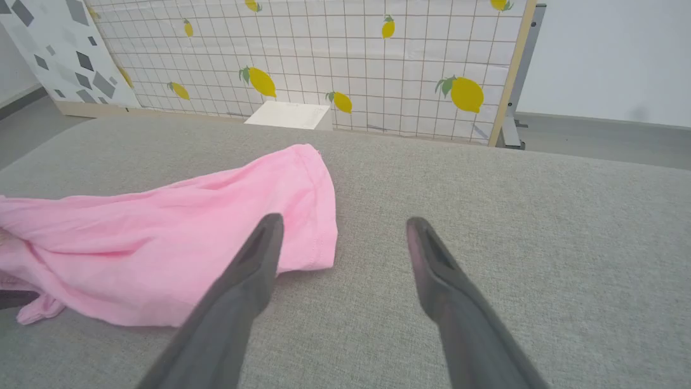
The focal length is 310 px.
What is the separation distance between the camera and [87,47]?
3.215 ft

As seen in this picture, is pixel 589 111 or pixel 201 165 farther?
pixel 589 111

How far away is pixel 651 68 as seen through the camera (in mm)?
724

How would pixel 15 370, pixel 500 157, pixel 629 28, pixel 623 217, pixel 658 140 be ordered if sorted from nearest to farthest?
pixel 15 370, pixel 623 217, pixel 500 157, pixel 629 28, pixel 658 140

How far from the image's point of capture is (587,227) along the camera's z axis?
24.9cm

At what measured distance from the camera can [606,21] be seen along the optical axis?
69.4 cm

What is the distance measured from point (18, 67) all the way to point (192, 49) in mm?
1238

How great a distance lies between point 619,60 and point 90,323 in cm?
106.0

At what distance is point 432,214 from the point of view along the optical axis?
10.30 inches

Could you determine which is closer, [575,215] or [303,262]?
[303,262]

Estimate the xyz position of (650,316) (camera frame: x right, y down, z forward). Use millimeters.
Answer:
(194, 78, 197)

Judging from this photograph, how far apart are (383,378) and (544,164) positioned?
0.255 meters

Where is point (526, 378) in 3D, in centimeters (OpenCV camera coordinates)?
(3.3, 3.4, 5.7)

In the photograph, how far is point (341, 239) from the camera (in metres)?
0.247

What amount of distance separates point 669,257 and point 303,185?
0.919 feet

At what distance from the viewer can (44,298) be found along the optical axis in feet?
0.700

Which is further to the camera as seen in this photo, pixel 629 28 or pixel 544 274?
pixel 629 28

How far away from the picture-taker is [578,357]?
18.1 centimetres

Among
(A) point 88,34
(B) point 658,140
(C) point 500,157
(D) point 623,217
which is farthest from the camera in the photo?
(A) point 88,34

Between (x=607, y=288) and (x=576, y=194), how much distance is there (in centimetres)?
9.2

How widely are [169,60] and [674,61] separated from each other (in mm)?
1315

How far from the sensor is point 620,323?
0.195 meters

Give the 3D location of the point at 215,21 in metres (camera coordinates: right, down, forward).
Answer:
(-0.342, -0.455, 0.799)
